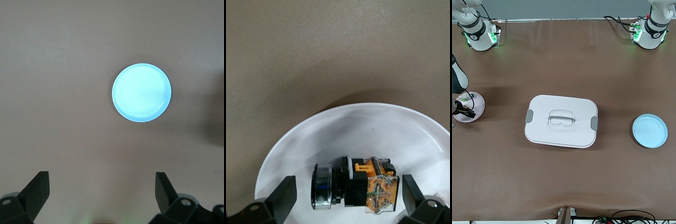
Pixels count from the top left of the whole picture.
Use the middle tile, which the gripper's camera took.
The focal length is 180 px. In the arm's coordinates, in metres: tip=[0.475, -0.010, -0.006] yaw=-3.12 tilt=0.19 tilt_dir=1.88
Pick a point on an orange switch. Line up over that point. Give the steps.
Orange switch: at (360, 186)
Going straight down, the gripper lands at: (349, 178)
Error right in the image ≈ 0.008 m
Error up in the image ≈ 0.012 m, after correcting for the viewing angle (in raw pixels, the point is below the landing spot)
Image right, in the arm's axes = (cos(yaw), sin(yaw)) = (cos(-3.12), sin(-3.12)) = (-1.000, -0.022)
Image up, in the arm's axes = (-sin(yaw), cos(yaw)) = (0.022, -1.000)
Move = error right × image right + error up × image up = 0.008 × (-1.000, -0.022) + 0.012 × (0.022, -1.000) = (-0.008, -0.012) m
Target = tip + move = (0.475, -0.010) + (-0.008, -0.012) = (0.467, -0.022) m
Length of the move = √((-0.008)² + (-0.012)²) = 0.014 m
Lined up to begin with (within 0.02 m)? 0.014 < 0.02, so yes
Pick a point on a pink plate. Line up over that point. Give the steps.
Pink plate: at (364, 130)
Going straight down, the gripper lands at: (349, 178)
Error right in the image ≈ 0.014 m
Error up in the image ≈ 0.047 m
Image right, in the arm's axes = (cos(yaw), sin(yaw)) = (cos(-3.12), sin(-3.12)) = (-1.000, -0.022)
Image up, in the arm's axes = (-sin(yaw), cos(yaw)) = (0.022, -1.000)
Move = error right × image right + error up × image up = 0.014 × (-1.000, -0.022) + 0.047 × (0.022, -1.000) = (-0.013, -0.047) m
Target = tip + move = (0.475, -0.010) + (-0.013, -0.047) = (0.462, -0.057) m
Length of the move = √((-0.013)² + (-0.047)²) = 0.049 m
Lined up to begin with (within 0.02 m)? 0.049 ≥ 0.02, so no
